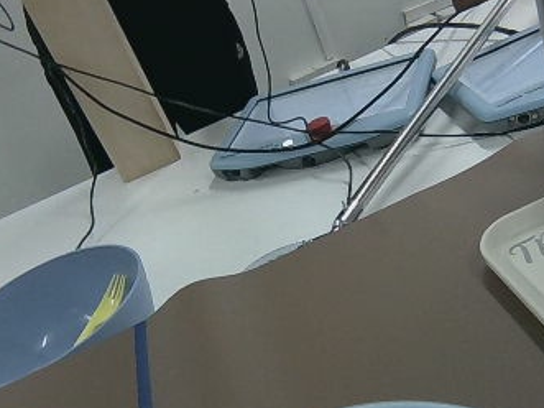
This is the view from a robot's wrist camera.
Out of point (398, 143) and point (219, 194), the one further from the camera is point (219, 194).
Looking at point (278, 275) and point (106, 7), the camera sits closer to point (278, 275).
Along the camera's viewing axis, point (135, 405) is 0.504 metres out.
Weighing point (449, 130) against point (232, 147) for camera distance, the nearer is point (449, 130).
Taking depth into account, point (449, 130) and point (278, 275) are 0.400 metres apart.
